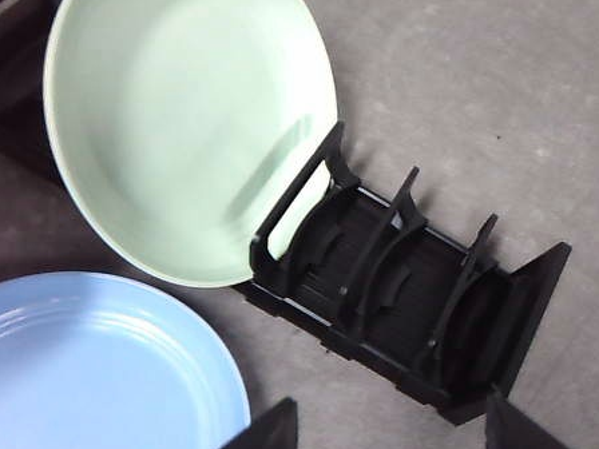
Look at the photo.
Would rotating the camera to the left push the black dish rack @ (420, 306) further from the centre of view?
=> Yes
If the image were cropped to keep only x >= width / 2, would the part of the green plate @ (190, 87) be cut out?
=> Yes
